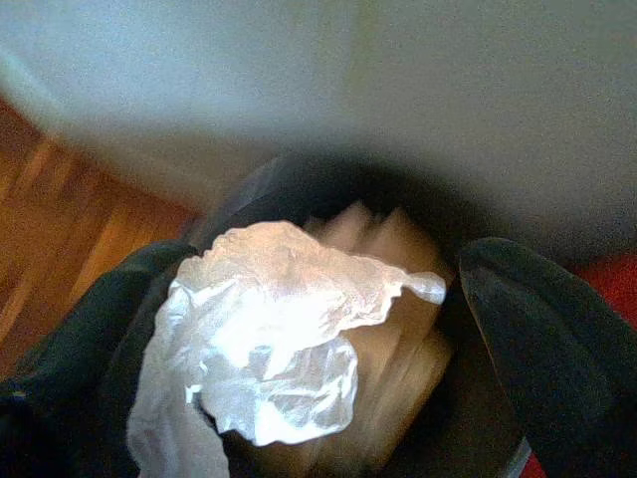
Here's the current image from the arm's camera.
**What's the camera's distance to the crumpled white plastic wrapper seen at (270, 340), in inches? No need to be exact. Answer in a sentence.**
Measured from the camera, the crumpled white plastic wrapper seen at (270, 340) is 4 in away.

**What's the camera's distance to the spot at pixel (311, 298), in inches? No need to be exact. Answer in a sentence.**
Measured from the camera, the spot at pixel (311, 298) is 4 in away.

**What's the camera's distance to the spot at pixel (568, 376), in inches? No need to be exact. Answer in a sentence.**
Measured from the camera, the spot at pixel (568, 376) is 3 in away.

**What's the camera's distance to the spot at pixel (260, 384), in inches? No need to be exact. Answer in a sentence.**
Measured from the camera, the spot at pixel (260, 384) is 4 in away.

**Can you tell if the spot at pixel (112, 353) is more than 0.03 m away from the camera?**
yes

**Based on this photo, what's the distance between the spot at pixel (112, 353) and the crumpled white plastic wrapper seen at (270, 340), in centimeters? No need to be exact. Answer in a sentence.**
The distance separating the spot at pixel (112, 353) and the crumpled white plastic wrapper seen at (270, 340) is roughly 4 cm.

